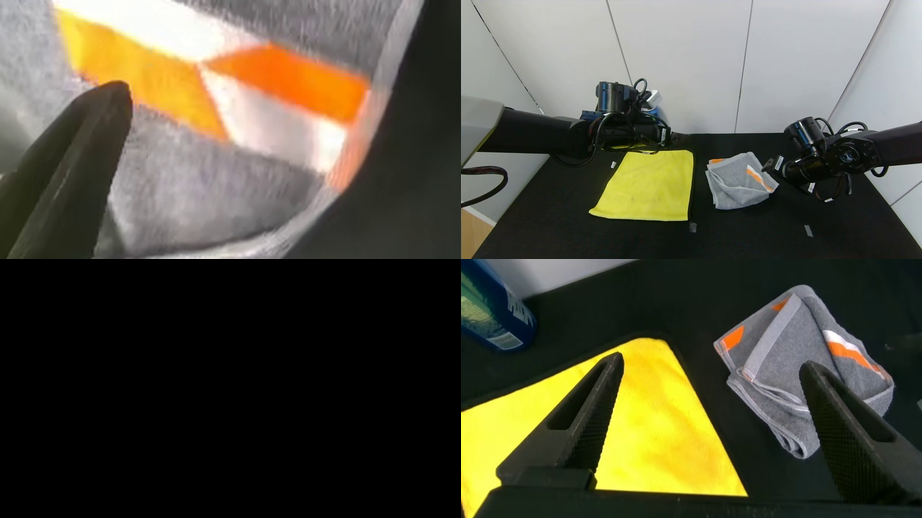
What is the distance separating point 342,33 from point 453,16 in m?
0.04

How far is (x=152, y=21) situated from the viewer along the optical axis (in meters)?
0.17

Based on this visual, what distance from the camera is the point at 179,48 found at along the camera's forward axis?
0.17 metres

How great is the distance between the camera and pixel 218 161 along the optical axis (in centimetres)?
17.8

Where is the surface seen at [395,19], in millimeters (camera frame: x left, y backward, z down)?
(-52, -168, -34)

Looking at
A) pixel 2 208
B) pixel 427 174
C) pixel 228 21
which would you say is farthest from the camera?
pixel 427 174

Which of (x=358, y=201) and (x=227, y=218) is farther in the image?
(x=358, y=201)

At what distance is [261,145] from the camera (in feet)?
0.57

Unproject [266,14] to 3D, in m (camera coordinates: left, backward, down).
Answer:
(-0.011, -0.169, -0.035)

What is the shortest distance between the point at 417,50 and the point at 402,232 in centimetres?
7.2

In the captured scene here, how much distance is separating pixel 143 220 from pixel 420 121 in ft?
0.33

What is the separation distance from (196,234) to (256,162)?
0.03m

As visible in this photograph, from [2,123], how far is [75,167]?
161 mm

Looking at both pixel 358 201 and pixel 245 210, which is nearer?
pixel 245 210

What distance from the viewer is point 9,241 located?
0.286 ft

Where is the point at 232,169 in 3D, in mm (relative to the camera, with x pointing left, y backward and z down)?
(-1, -178, 13)

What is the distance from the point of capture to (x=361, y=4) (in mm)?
168

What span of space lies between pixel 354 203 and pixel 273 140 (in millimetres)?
57

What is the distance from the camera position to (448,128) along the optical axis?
18.6cm

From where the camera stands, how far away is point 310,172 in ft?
0.57

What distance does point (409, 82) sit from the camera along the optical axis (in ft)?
0.61

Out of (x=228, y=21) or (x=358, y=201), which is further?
(x=358, y=201)

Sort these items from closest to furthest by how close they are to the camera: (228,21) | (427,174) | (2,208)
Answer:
(2,208) < (228,21) < (427,174)
